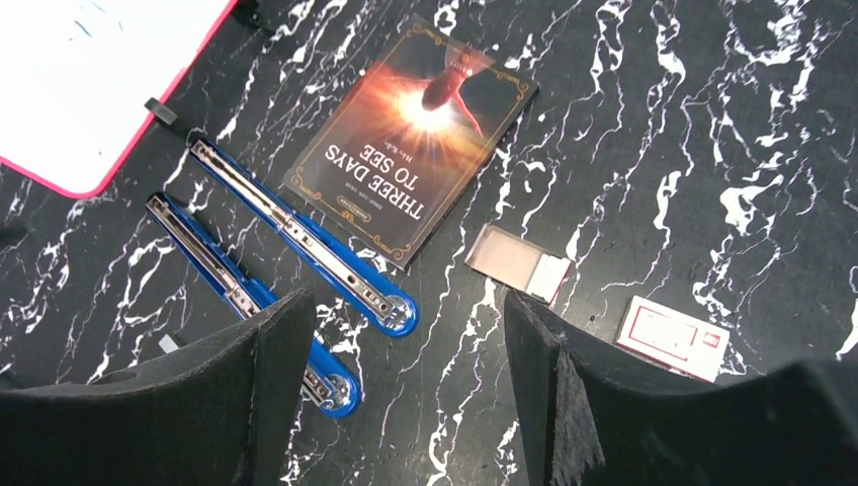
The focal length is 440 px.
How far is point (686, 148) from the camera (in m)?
0.362
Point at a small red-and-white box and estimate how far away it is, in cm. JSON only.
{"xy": [680, 341], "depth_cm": 31.6}
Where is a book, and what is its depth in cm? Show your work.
Location: (385, 167)
Endpoints: (342, 225), (475, 48)
Size in pixels = √((475 − 342)² + (225 − 48)²) = 221 px
Actual size ≈ 20.9 cm
Distance from the camera = focal length × actual size ÷ size in pixels = 440 × 20.9 ÷ 221 = 41.6 cm
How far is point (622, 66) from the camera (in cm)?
39.3
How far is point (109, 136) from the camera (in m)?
0.429
